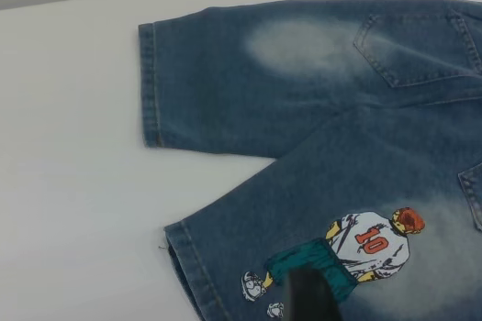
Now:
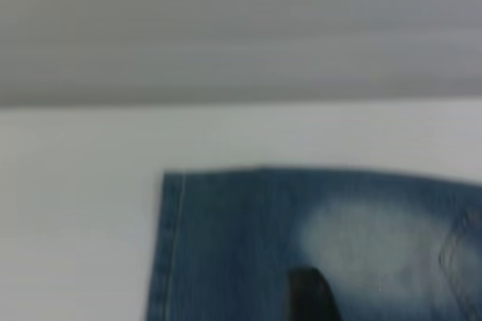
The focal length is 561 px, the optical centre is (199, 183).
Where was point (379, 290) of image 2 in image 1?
[310, 67]
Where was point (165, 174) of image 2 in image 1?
[139, 27]
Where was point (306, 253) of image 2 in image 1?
[252, 54]
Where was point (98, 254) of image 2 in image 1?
[99, 78]
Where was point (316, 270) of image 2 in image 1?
[260, 62]
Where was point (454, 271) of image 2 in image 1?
[365, 48]
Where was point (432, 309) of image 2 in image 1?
[351, 71]
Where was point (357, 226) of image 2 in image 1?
[288, 34]
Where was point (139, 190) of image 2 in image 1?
[122, 39]
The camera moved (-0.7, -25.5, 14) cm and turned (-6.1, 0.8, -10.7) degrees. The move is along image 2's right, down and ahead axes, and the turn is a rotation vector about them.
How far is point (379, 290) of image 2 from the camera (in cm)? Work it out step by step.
Same point in image 1: (310, 67)
Lens distortion: small
Corrected for the turn = (310, 67) rotated by (6.1, -0.8, 10.7) degrees = (330, 27)
Parallax in y = 27 - 290 = -263 px
Pixels from centre = 27 - 183 = -156 px
Depth = (focal length × move down - pixels from centre × move ahead) / parallax = (561 × (-25.5) - (-156) × 14) / (-263) = (-14305.5 - (-2184)) / (-263) = -12121.5 / (-263) = 46.1 cm
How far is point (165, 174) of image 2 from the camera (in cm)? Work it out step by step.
Same point in image 1: (139, 27)
Lens distortion: small
Corrected for the turn = (139, 27) rotated by (6.1, -0.8, 10.7) degrees = (166, -49)
Parallax in y = -49 - 174 = -223 px
Pixels from centre = -49 - 183 = -232 px
Depth = (focal length × move down - pixels from centre × move ahead) / parallax = (561 × (-25.5) - (-232) × 14) / (-223) = (-14305.5 - (-3248)) / (-223) = -11057.5 / (-223) = 49.6 cm
